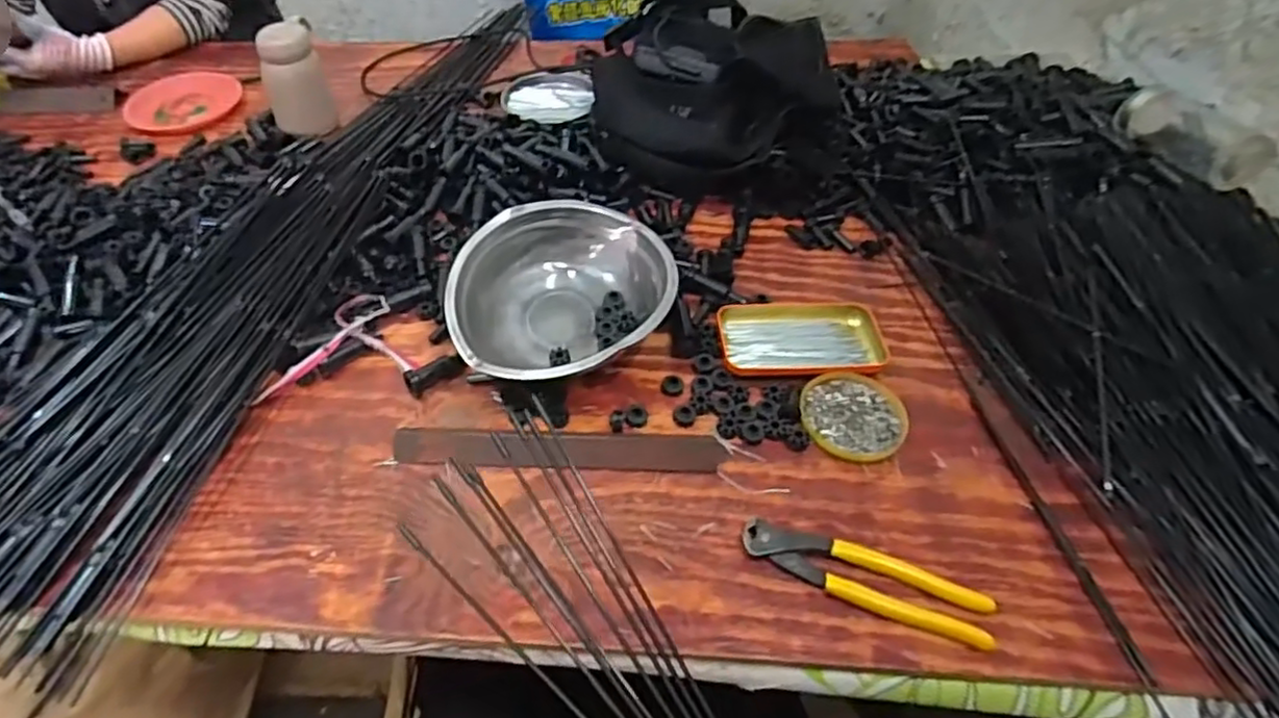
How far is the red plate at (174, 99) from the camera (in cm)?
100.0
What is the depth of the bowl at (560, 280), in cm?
63.3
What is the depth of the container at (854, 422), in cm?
58.3
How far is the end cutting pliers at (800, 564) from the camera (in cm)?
48.8
